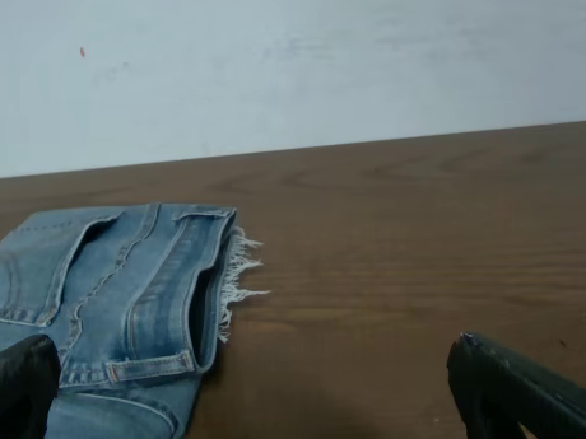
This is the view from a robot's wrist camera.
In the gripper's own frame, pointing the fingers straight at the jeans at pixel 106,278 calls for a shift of 10.5 cm left and 10.1 cm down.
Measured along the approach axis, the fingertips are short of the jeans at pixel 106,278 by 17.2 cm.
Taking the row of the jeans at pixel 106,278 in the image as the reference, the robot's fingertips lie below it.
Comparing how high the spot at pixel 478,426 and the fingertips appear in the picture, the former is lower.
